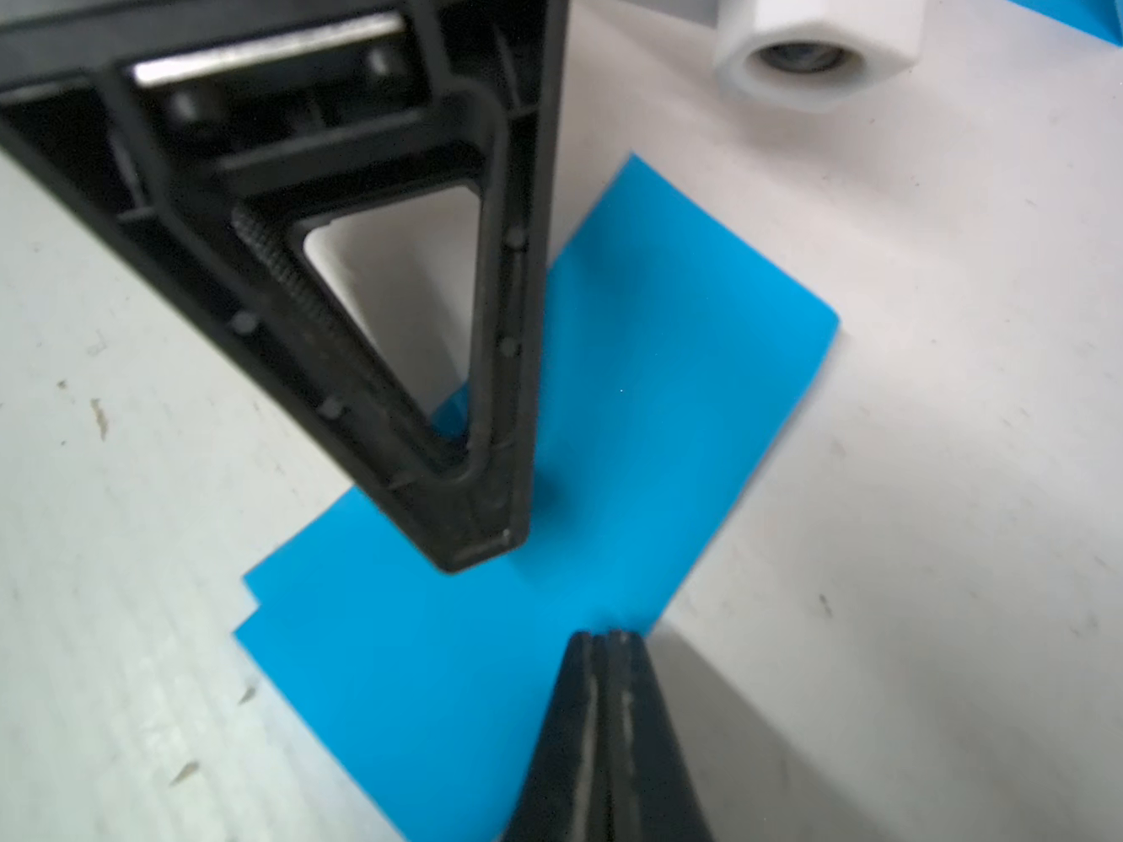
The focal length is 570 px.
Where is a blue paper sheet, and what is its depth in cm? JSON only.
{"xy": [411, 660], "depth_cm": 10.1}
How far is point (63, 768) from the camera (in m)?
0.09
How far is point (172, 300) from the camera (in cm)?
6.8
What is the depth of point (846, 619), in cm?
10.6
